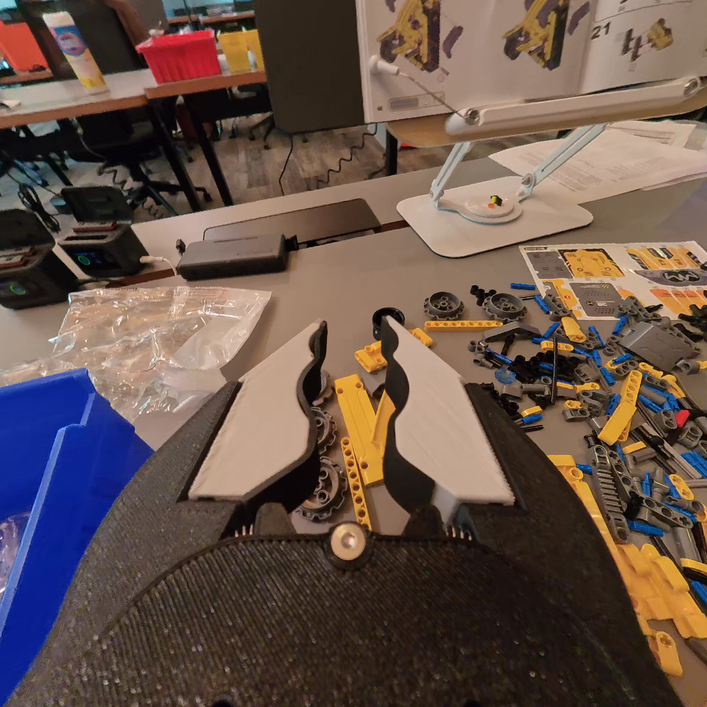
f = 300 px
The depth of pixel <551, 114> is 25 centimeters.
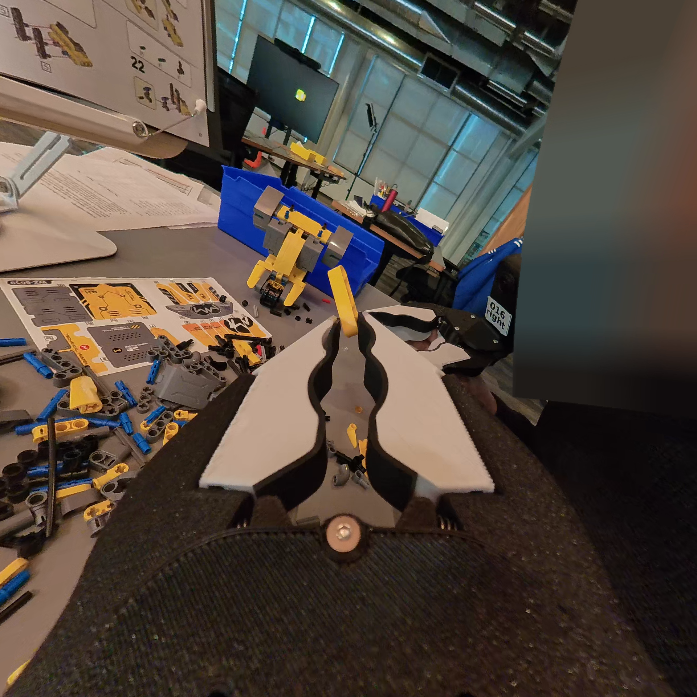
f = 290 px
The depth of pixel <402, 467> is 7 centimeters.
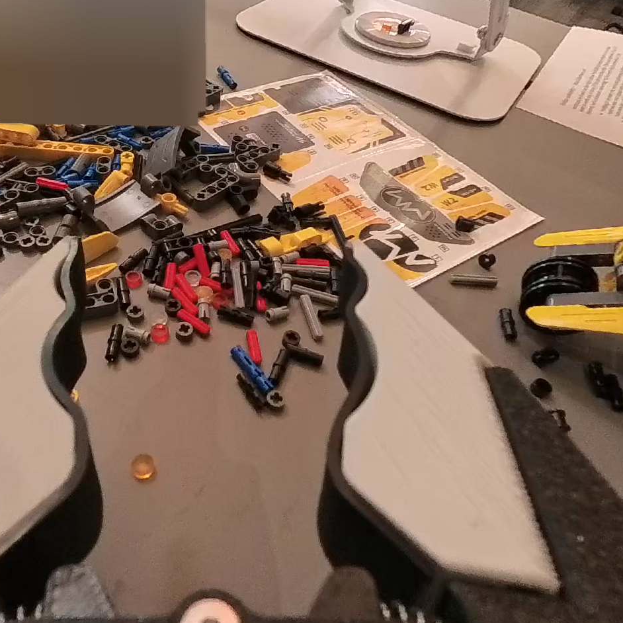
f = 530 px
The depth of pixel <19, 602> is 6 centimeters.
